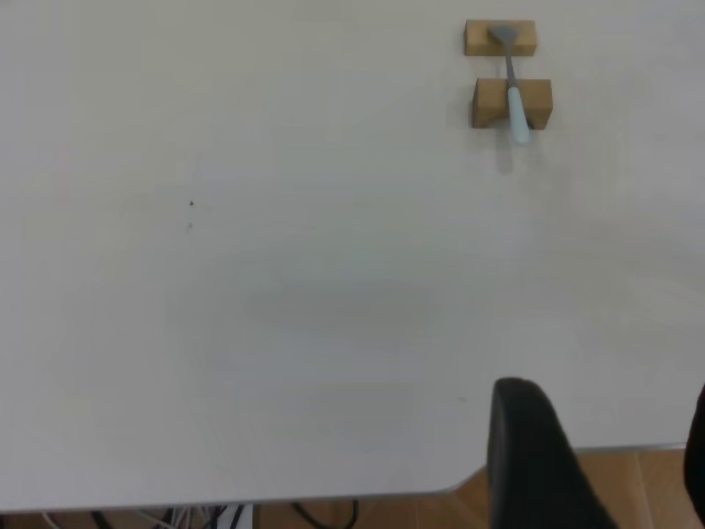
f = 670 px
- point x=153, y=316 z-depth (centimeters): 52
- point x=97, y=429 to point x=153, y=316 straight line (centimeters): 9
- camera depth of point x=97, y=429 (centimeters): 48
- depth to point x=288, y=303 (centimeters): 52
